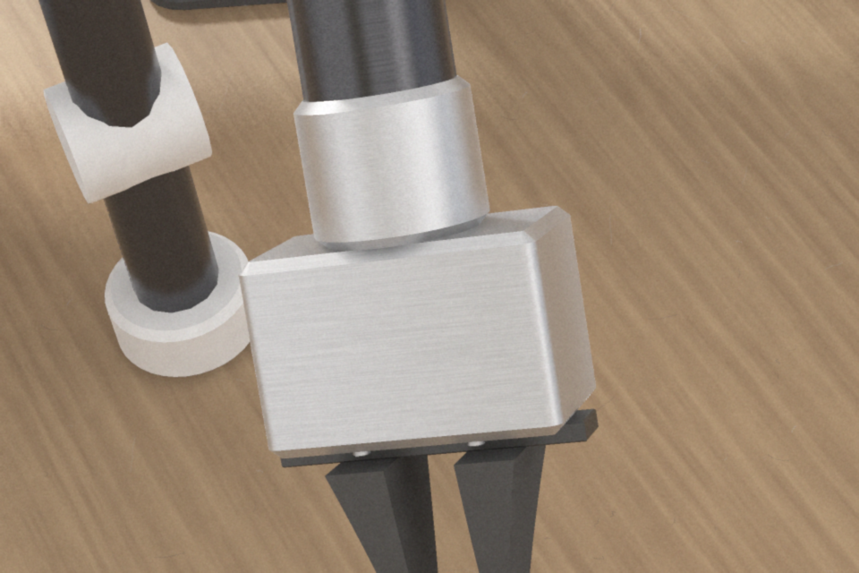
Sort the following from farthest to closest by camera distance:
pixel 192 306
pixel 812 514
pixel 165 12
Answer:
pixel 165 12, pixel 192 306, pixel 812 514

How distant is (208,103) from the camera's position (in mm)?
1366

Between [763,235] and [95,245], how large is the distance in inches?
13.72

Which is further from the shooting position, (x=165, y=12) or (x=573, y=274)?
(x=165, y=12)

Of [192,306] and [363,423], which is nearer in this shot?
[363,423]

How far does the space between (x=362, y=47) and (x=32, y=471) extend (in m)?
0.586

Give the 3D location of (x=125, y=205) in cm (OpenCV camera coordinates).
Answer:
(-14.3, -3.8, 116.5)

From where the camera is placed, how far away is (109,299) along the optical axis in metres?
1.235

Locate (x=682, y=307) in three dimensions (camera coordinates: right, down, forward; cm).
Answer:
(12.5, 1.0, 122.8)

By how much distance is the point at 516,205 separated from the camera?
1.287m

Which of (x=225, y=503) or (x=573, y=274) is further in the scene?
(x=225, y=503)

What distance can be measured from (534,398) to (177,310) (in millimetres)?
563

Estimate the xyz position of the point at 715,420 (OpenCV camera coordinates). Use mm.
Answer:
(136, 64, 1180)

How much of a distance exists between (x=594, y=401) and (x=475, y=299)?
52.6cm

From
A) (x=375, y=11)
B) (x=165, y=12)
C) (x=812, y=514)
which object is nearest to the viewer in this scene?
(x=375, y=11)

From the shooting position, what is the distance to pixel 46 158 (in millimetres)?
1354

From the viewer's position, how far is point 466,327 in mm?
680

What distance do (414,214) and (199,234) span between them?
0.532m

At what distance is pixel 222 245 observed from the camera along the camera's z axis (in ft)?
4.091

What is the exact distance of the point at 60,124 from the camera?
112.2 cm

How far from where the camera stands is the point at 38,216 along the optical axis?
1326mm

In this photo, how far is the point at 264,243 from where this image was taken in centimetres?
129.2

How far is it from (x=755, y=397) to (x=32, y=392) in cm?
36.0
